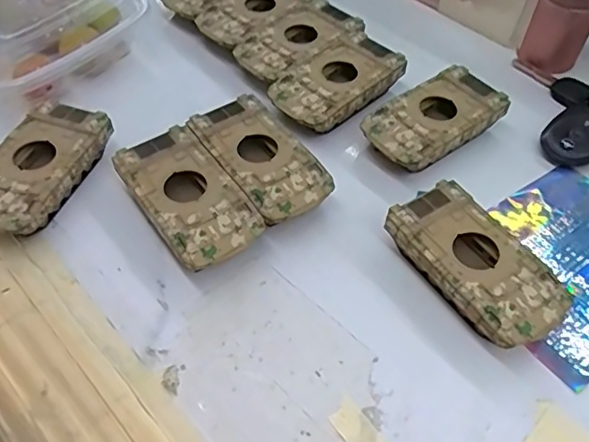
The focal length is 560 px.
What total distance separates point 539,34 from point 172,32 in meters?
0.28

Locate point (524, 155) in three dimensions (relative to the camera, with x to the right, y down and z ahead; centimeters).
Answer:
(15.4, -4.4, 37.7)

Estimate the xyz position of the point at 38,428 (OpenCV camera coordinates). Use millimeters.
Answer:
(-115, 93, 251)

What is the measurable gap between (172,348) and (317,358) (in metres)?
0.07

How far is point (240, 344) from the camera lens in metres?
0.29

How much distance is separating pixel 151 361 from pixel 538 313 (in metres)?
0.19

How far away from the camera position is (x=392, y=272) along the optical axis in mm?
316

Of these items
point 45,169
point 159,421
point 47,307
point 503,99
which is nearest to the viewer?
point 159,421

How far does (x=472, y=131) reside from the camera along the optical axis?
365mm

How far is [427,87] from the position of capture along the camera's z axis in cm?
38.1

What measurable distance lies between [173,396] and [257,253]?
0.296ft

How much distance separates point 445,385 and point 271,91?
21.7 cm

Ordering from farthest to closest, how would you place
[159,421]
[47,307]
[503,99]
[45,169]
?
[503,99]
[45,169]
[47,307]
[159,421]

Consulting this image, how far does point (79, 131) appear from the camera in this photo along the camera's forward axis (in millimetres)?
344

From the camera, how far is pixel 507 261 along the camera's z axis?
0.29 meters

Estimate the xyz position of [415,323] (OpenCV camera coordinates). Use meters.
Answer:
(0.064, 0.054, 0.296)

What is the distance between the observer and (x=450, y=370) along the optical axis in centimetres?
28.0

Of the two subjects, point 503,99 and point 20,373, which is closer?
point 20,373

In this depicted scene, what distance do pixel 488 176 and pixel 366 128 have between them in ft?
0.28

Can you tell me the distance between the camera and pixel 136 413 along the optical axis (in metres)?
0.26

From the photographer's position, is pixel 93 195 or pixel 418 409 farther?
pixel 93 195

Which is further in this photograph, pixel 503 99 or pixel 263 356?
pixel 503 99

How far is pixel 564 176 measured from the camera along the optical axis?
36.5 cm
